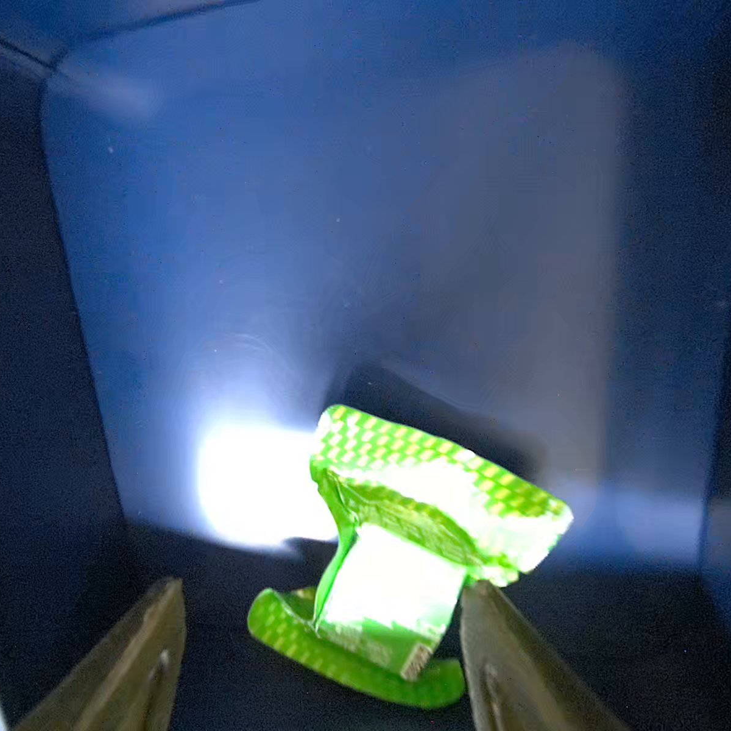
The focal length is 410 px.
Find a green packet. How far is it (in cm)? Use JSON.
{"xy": [443, 521], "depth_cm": 12.0}
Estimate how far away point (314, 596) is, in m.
0.14
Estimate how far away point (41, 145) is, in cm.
12.8
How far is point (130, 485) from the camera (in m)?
0.15
